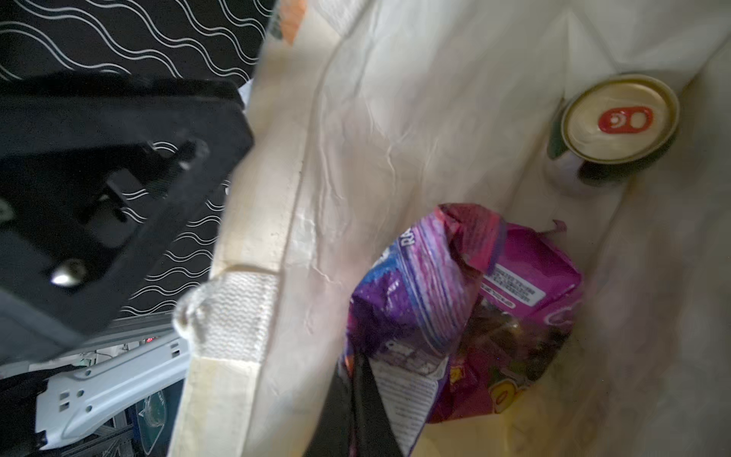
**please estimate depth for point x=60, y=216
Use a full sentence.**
Relative to the camera, point x=60, y=216 sits at a depth of 7.3 cm.

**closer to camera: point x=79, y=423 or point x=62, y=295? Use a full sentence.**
Point x=79, y=423 and point x=62, y=295 differ in depth, and the closer of them is point x=62, y=295.

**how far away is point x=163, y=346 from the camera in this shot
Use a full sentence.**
The distance from the camera to point x=163, y=346 is 30.9 cm.

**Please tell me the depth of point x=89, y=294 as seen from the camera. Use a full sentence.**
Along the camera's viewing axis, point x=89, y=294 is 7.8 cm out.

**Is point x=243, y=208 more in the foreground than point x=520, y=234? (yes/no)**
Yes.

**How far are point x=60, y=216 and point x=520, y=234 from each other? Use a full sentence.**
The 3D distance between point x=60, y=216 and point x=520, y=234 comes to 24.0 cm.

